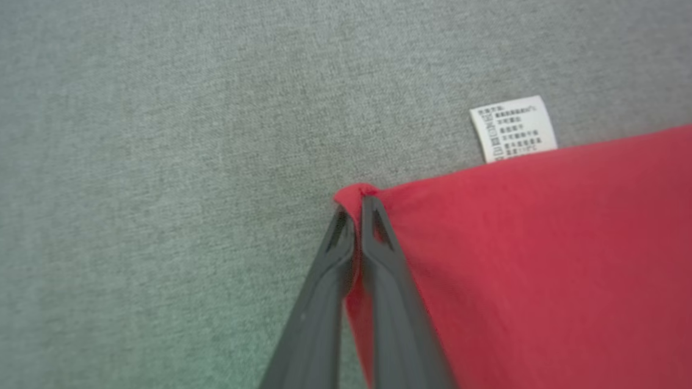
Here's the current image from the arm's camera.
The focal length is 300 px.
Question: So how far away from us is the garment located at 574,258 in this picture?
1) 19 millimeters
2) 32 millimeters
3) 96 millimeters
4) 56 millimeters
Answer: 3)

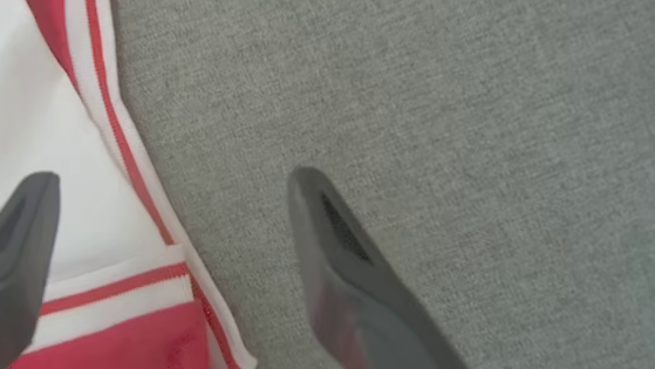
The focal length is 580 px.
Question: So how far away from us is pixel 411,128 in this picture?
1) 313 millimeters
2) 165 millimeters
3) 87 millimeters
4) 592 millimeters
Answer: 2)

